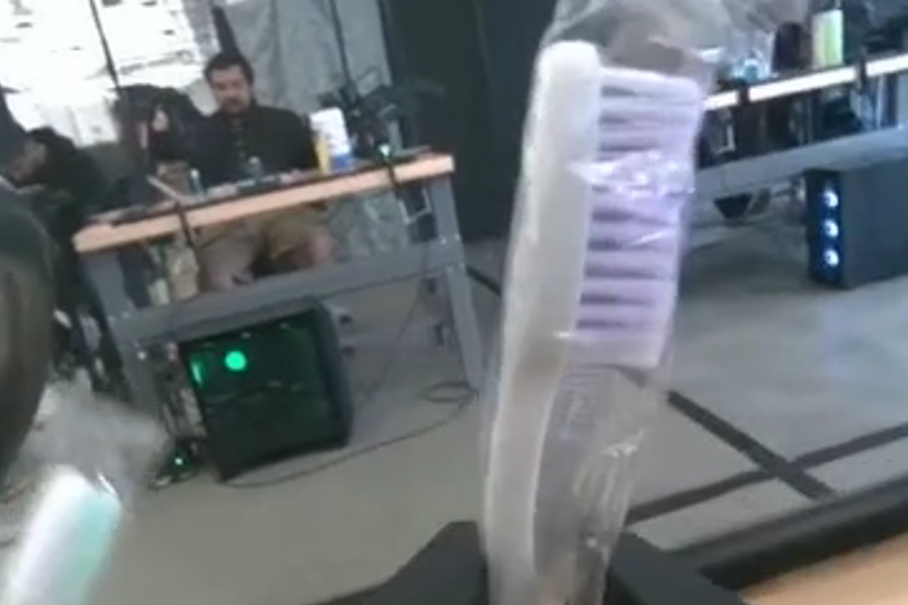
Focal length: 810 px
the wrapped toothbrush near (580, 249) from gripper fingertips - 44 millimeters.
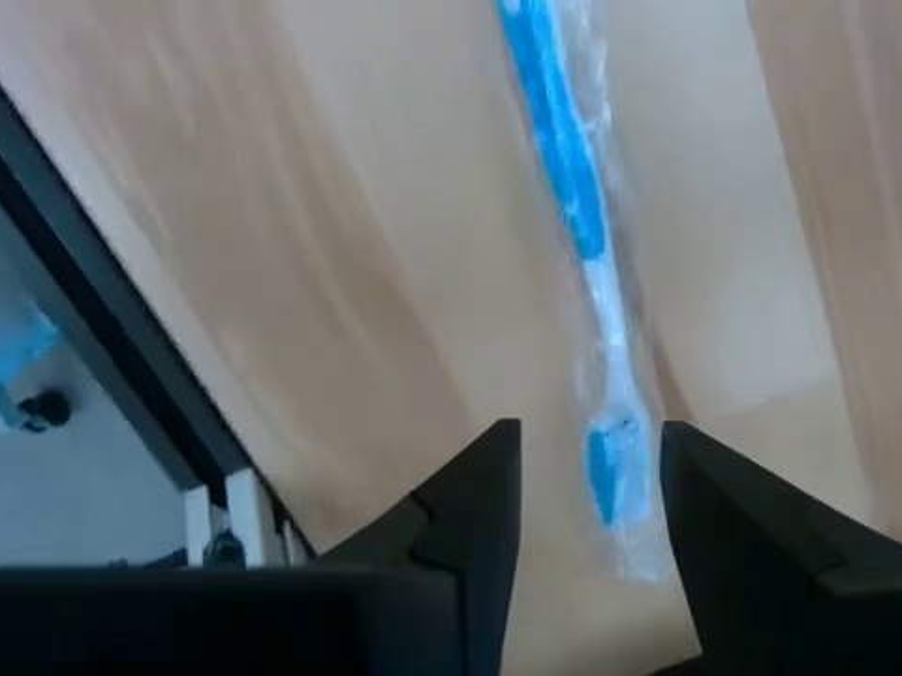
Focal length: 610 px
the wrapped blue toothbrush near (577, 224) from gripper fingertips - 49 millimeters.
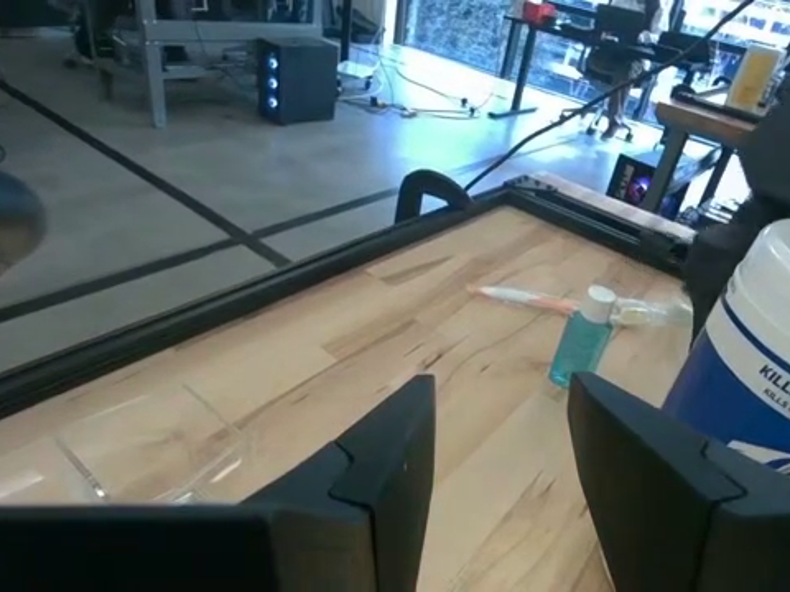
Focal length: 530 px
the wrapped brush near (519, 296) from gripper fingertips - 446 millimeters.
